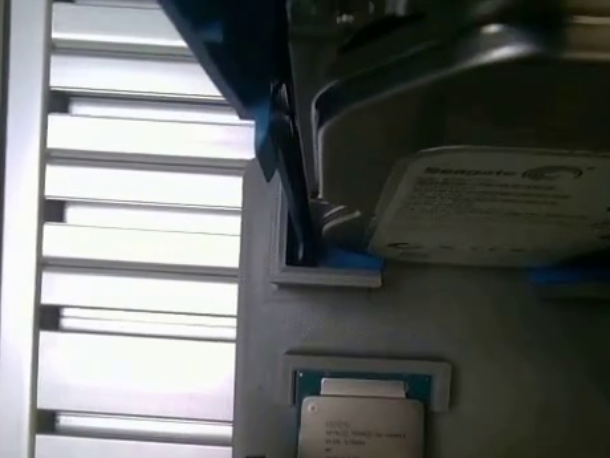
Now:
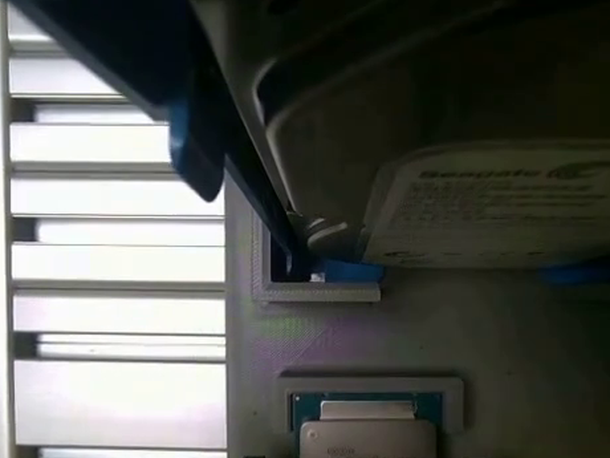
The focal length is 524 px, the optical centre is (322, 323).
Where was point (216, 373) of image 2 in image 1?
[226, 350]
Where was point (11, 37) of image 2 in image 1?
[54, 36]
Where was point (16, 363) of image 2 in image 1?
[41, 333]
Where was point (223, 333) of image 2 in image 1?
[233, 314]
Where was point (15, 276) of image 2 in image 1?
[44, 254]
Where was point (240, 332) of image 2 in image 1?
[251, 312]
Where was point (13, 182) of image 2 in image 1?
[48, 167]
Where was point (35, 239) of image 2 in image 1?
[63, 221]
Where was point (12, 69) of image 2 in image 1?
[53, 65]
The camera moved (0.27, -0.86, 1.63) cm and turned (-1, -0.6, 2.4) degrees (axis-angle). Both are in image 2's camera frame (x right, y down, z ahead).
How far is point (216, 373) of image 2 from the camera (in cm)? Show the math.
Match in image 1: (226, 350)
Lens distortion: small
Corrected for the turn = (226, 350) rotated by (1, 0.6, -2.4) degrees = (233, 345)
Parallax in y = 345 - 373 = -28 px
Pixels from centre = 345 - 323 = 22 px
Depth = (focal length * move down - pixels from centre * move ahead) / parallax = (524 * (-0.86) - 22 * 1.63) / (-28) = (-450.64 - 35.86) / (-28) = -486.5 / (-28) = 17.4 cm
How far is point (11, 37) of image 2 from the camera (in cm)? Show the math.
Match in image 1: (54, 36)
Lens distortion: small
Corrected for the turn = (54, 36) rotated by (1, 0.6, -2.4) degrees = (46, 37)
Parallax in x = 46 - 11 = 35 px
Pixels from centre = 46 - 322 = -276 px
Depth = (focal length * move right - pixels from centre * move ahead) / parallax = (524 * 0.27 - (-276) * 1.63) / 35 = (141.48 - (-449.88)) / 35 = 591.36 / 35 = 16.9 cm
